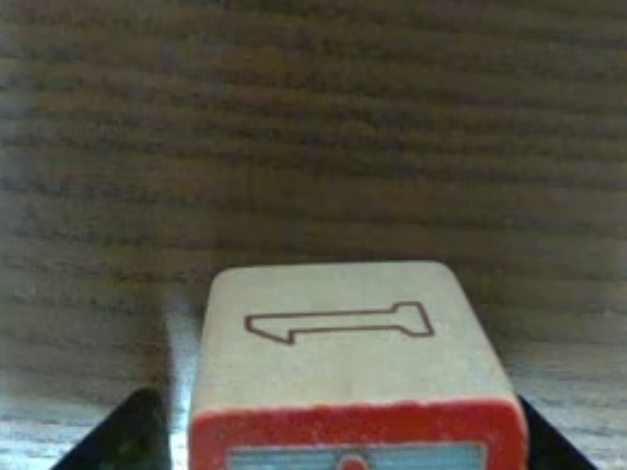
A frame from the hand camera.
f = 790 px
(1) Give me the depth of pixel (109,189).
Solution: Along the camera's viewing axis, pixel (109,189) is 9.2 cm out.
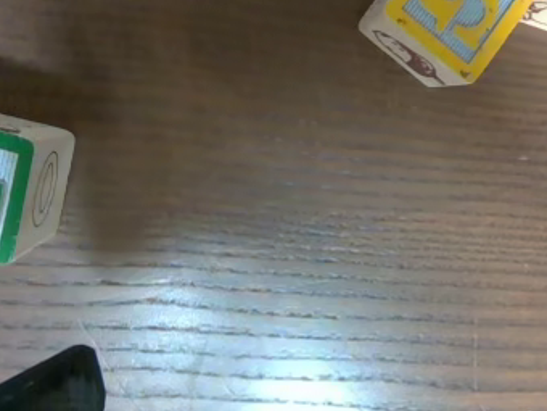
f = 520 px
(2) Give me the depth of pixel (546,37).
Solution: Along the camera's viewing axis, pixel (546,37) is 15.5 cm out.
